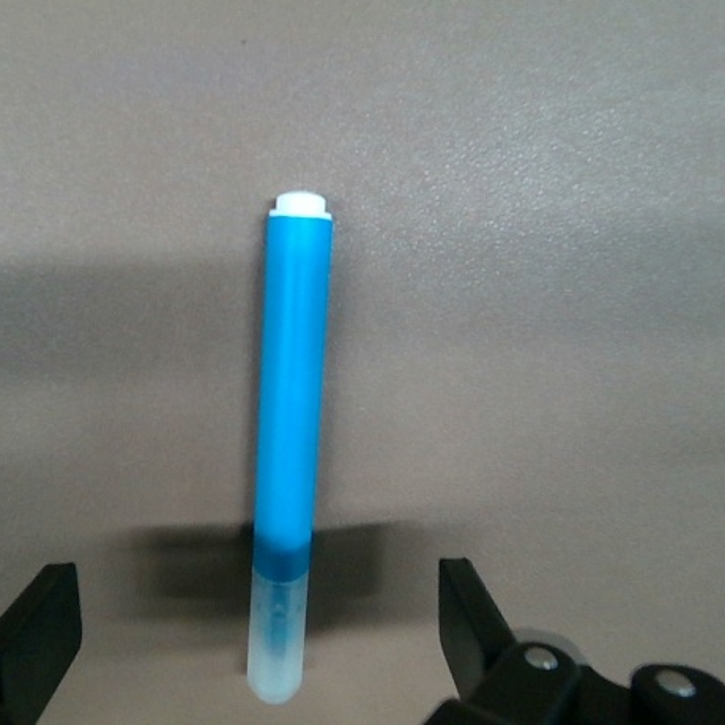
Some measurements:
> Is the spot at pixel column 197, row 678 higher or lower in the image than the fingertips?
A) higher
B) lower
B
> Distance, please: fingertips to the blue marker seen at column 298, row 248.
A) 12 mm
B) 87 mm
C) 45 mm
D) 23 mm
B
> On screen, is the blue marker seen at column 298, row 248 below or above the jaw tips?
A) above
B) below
A
